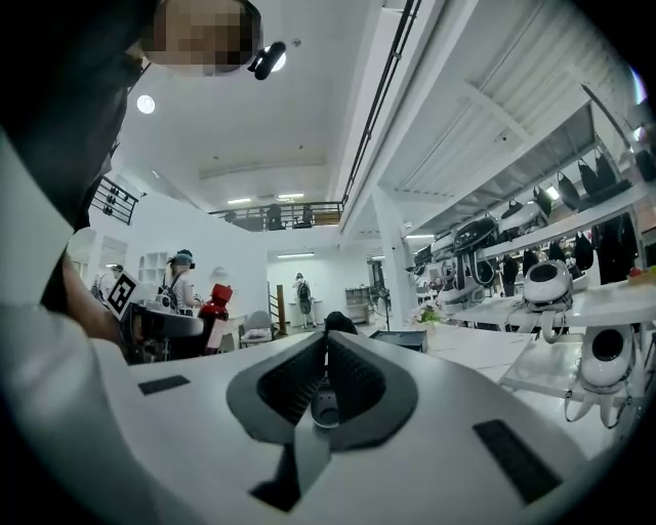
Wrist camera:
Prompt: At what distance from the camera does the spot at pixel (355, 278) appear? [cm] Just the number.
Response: 514.3

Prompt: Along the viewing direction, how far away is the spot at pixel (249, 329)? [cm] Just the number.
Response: 209.2

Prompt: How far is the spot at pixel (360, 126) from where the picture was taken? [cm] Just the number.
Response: 312.4

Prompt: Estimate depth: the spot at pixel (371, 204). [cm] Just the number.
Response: 247.1

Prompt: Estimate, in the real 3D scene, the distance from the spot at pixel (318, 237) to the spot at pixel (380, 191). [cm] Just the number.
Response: 276.3

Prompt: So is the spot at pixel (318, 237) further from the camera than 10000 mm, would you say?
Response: No

